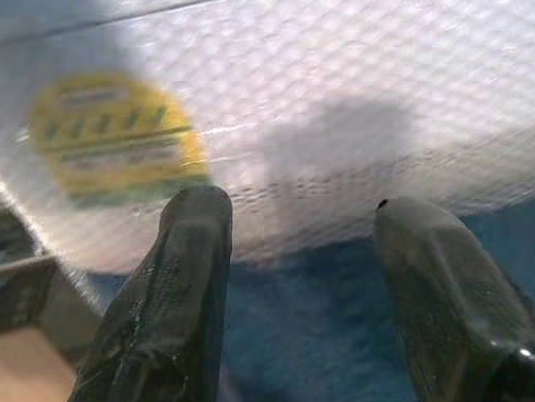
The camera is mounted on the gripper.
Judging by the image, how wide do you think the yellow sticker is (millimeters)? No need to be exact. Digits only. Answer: 80
